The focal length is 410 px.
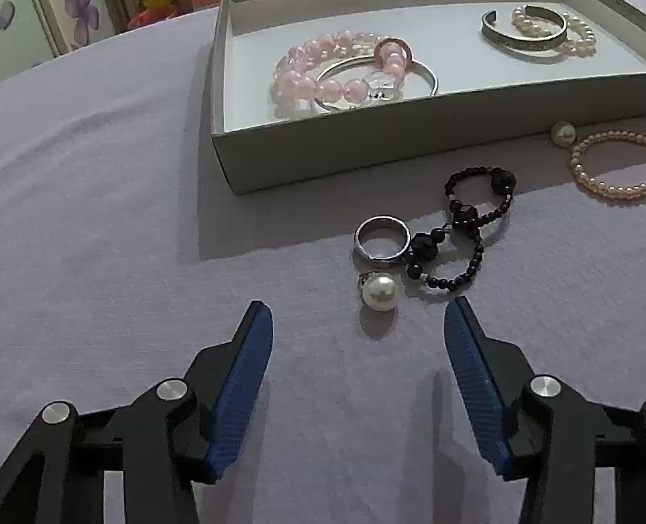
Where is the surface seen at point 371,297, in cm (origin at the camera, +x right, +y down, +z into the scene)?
(1.6, 1.2, 13.9)

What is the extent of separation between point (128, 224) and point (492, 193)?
0.165 metres

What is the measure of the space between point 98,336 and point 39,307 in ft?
0.139

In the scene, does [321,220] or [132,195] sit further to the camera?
[132,195]

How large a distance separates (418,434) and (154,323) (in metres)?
0.101

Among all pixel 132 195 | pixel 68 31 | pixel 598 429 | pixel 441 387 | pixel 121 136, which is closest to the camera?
pixel 598 429

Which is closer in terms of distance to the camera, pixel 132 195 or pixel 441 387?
pixel 441 387

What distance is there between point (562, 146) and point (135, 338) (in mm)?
211

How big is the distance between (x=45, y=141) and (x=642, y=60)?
450 mm

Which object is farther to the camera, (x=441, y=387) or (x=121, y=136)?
(x=121, y=136)

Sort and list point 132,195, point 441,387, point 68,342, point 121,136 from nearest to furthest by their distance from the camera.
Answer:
1. point 441,387
2. point 68,342
3. point 132,195
4. point 121,136

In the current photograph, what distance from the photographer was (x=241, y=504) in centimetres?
10.9

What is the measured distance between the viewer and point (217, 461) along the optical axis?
0.230 ft

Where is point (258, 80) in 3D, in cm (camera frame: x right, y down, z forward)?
(-4.1, -10.9, 23.4)

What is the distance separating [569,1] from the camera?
27.9cm

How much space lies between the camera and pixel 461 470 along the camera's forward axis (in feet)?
0.353

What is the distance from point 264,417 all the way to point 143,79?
25.2 cm

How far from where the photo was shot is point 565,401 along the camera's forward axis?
0.069 metres

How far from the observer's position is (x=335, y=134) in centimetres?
16.0

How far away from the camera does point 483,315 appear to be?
135mm

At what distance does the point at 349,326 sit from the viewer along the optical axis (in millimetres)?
140

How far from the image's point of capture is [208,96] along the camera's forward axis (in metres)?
0.233

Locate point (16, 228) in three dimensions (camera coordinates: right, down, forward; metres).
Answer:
(-0.175, -0.011, 0.188)
